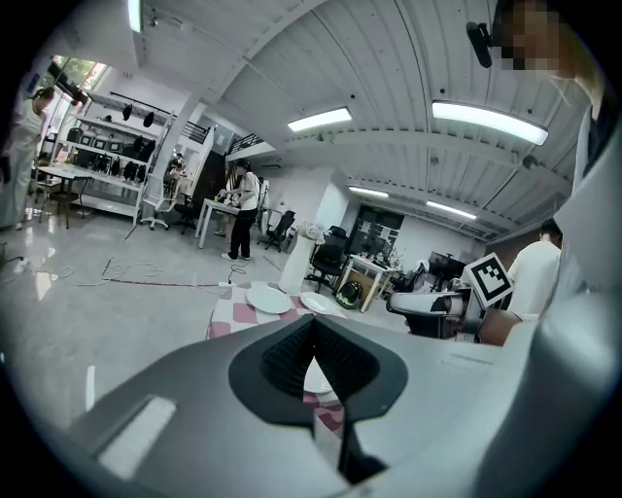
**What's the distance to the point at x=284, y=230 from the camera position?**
365 cm.

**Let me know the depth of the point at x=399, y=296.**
18 cm.

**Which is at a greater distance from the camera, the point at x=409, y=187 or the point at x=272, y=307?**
The point at x=409, y=187.

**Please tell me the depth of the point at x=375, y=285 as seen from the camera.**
204 cm.

